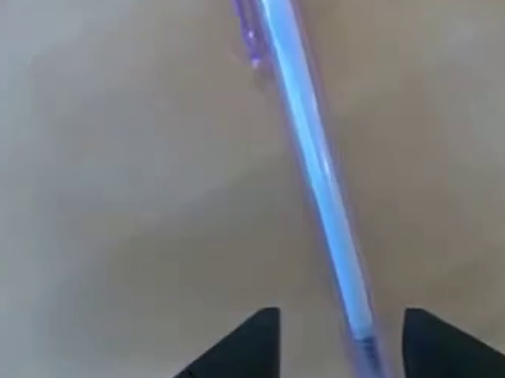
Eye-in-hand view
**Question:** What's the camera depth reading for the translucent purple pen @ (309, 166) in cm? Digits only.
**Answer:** 11.5

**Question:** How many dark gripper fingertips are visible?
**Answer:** Two fingertips

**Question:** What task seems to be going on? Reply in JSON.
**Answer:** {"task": "reaching for a pen with a gripper"}

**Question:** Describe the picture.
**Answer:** A blurry close-up shows a clear, purple-tinted pen with a pale blue-white core lying on a beige surface, with two dark gripper fingertips at the bottom.

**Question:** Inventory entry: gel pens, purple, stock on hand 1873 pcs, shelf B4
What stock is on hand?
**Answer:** 1873 pcs

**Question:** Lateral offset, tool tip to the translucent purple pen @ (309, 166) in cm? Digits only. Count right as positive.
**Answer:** -0.9

